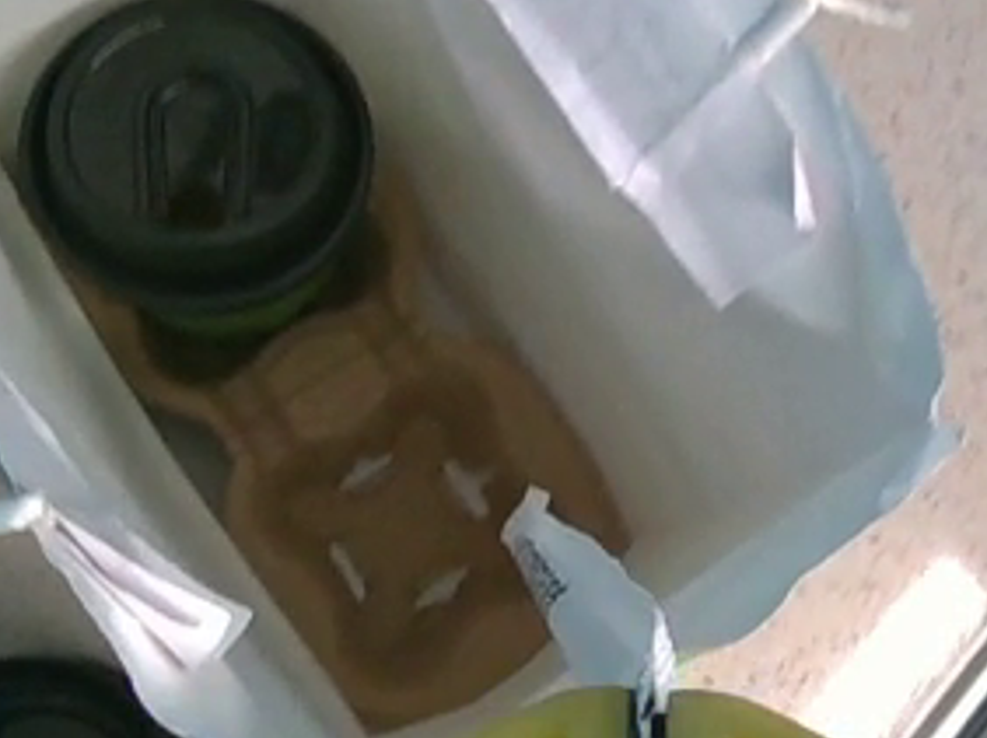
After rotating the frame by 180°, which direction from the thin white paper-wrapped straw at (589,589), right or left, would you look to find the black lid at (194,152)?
right
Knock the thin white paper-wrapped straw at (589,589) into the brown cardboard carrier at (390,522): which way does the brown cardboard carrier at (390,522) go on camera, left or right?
left
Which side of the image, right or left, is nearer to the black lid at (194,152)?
left
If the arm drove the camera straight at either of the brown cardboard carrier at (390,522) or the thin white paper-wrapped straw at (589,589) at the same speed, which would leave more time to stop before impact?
the brown cardboard carrier
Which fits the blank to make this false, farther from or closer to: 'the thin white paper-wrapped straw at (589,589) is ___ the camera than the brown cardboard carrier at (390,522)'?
farther from
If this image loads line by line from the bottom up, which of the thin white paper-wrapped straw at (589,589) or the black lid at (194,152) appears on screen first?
the thin white paper-wrapped straw
